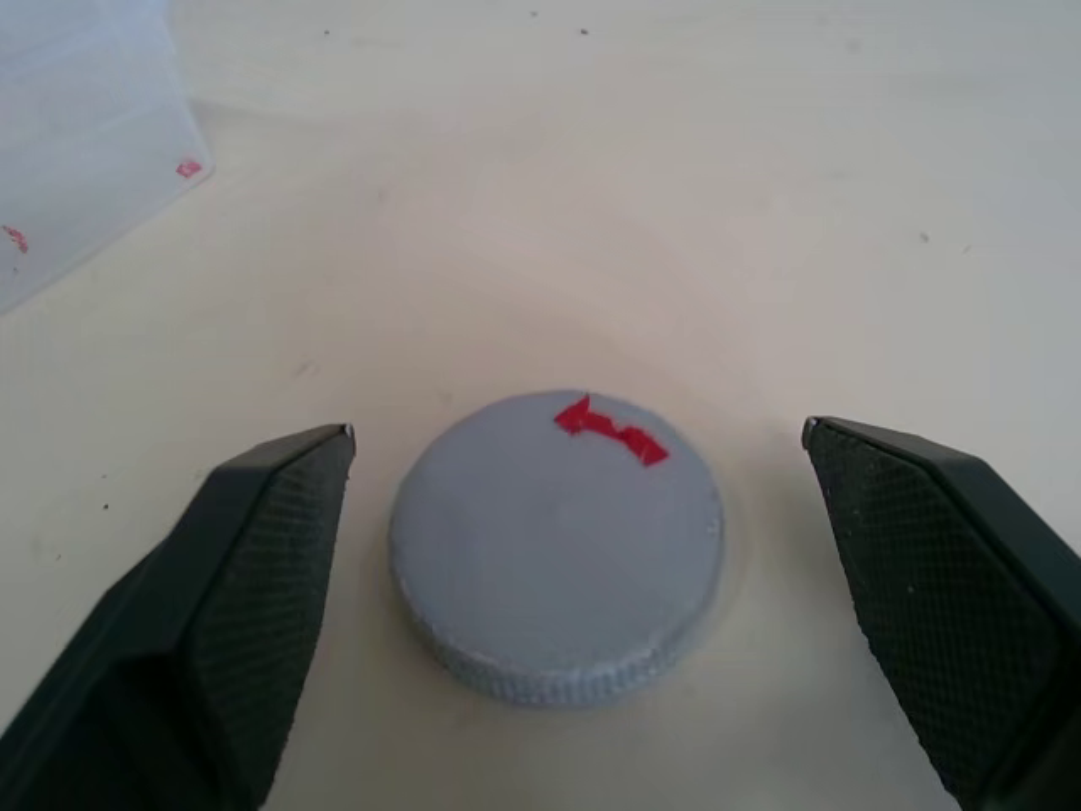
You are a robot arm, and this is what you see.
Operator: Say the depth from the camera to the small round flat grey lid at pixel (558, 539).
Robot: 8.9 centimetres
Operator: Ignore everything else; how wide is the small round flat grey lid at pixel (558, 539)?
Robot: 4.5 centimetres
